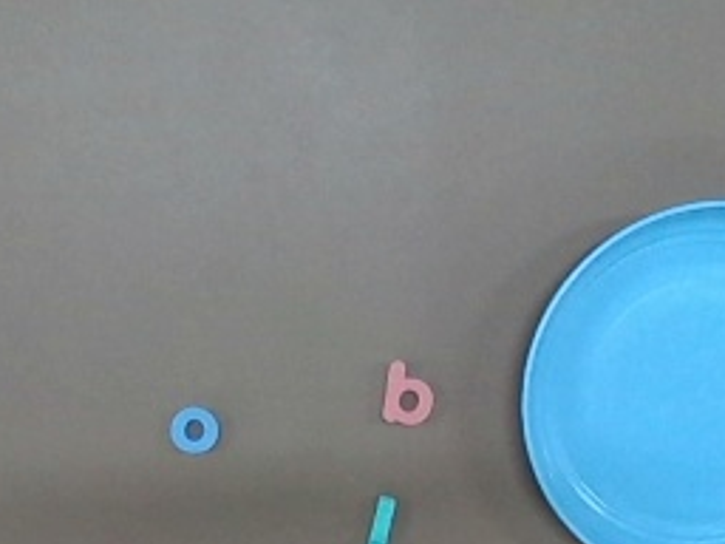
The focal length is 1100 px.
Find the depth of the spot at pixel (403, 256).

Somewhere near 58.0 cm.

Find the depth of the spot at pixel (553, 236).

Somewhere near 58.6 cm.

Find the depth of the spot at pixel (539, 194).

Somewhere near 58.5 cm.

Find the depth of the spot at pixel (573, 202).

Somewhere near 58.6 cm.

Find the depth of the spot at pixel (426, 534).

Somewhere near 58.2 cm.

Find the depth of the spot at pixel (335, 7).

Somewhere near 57.4 cm.

